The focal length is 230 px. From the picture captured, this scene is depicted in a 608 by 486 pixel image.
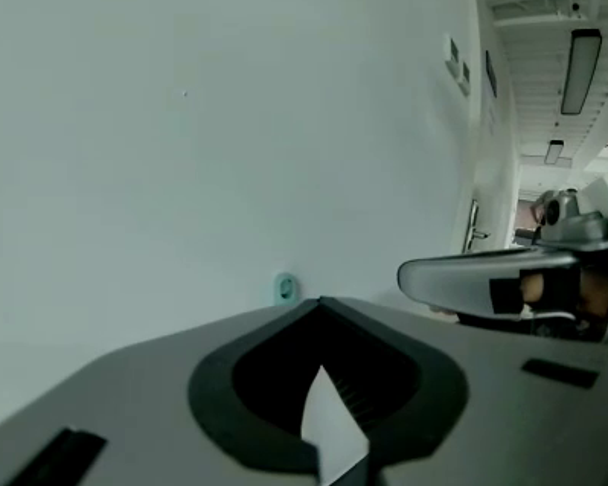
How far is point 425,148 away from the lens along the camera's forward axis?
0.383 m

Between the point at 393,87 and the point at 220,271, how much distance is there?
335 mm

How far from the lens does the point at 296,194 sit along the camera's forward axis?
0.222 metres

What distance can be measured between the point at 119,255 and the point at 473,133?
33.33 inches

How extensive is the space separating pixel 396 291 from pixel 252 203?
0.362m

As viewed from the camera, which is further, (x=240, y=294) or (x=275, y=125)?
(x=240, y=294)

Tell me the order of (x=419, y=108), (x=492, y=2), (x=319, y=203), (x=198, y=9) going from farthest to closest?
1. (x=492, y=2)
2. (x=419, y=108)
3. (x=319, y=203)
4. (x=198, y=9)

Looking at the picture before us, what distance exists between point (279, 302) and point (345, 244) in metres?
0.108

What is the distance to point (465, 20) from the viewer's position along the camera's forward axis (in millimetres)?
425

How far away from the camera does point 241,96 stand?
6.17 inches

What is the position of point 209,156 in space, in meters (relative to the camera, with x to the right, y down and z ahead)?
(-0.073, -0.063, 0.159)

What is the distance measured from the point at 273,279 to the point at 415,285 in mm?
137

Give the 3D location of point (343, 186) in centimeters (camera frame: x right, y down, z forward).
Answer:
(4.7, -6.5, 26.2)

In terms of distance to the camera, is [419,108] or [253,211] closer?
[253,211]

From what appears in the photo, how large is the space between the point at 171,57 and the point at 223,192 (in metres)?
0.109

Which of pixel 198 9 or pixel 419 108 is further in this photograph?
pixel 419 108

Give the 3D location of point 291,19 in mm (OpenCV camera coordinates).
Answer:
(-16, -208, 151)

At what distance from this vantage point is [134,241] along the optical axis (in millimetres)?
146

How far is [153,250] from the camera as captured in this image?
0.512 feet

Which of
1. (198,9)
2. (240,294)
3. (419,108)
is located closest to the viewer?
(198,9)

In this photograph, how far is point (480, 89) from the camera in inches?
19.96

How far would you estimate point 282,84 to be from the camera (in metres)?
0.173

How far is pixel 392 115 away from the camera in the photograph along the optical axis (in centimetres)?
28.8
